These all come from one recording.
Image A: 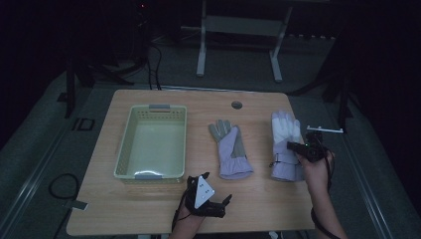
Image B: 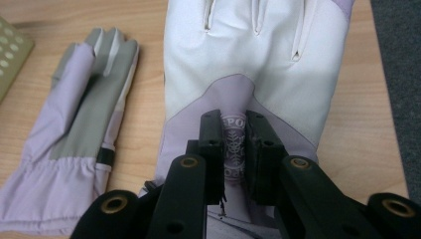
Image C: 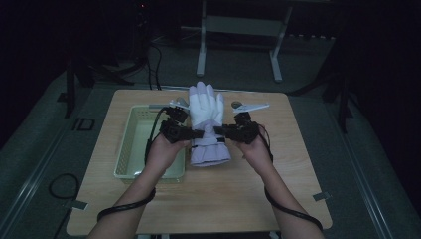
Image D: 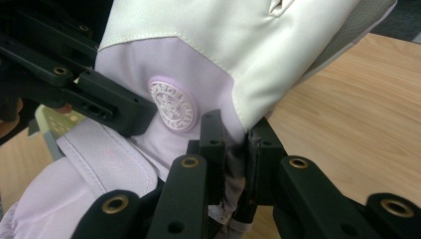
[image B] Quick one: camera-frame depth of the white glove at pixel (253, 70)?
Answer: 11.8 cm
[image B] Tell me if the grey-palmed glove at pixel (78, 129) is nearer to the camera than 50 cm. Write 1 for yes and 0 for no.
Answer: 1
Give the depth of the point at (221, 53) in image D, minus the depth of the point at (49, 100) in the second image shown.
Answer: -15.5 cm
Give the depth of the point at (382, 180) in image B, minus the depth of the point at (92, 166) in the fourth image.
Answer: 5.9 cm
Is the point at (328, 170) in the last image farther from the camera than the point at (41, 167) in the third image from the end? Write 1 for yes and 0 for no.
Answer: 1
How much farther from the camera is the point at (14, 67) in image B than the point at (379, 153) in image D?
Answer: 8.2 cm
